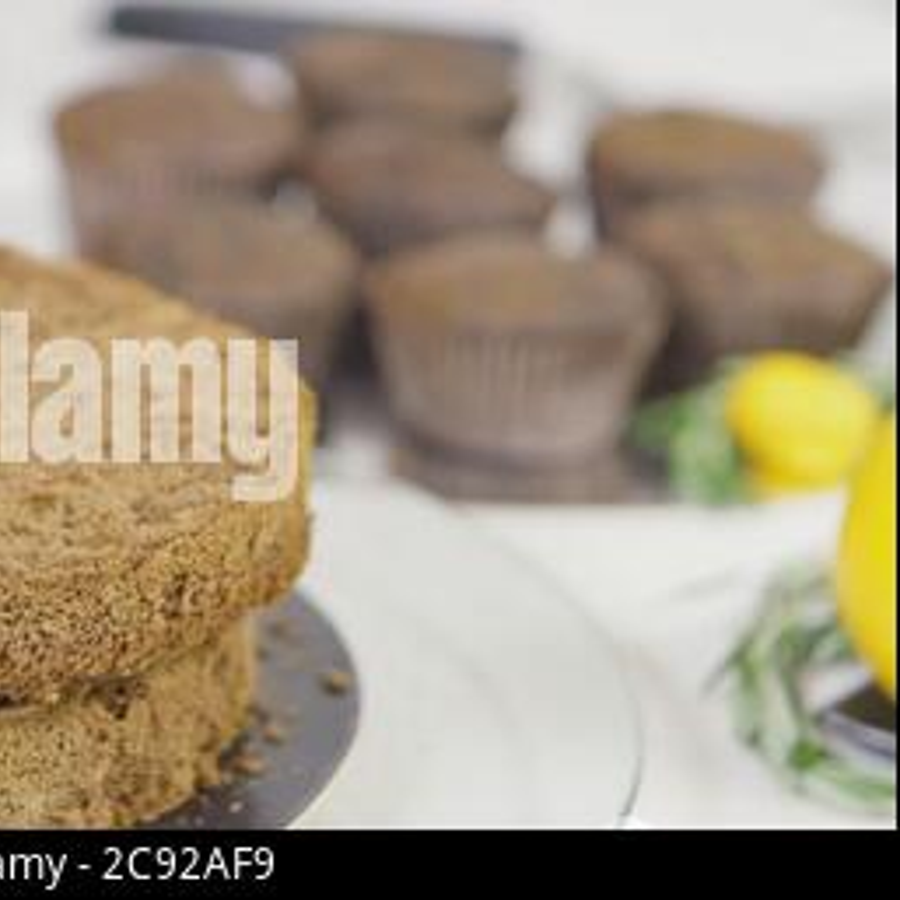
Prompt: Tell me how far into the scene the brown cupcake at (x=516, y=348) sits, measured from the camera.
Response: Around 89.1 cm.

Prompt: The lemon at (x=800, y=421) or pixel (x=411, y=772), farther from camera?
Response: The lemon at (x=800, y=421).

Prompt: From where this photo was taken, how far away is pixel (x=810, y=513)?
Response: Around 84.6 cm.

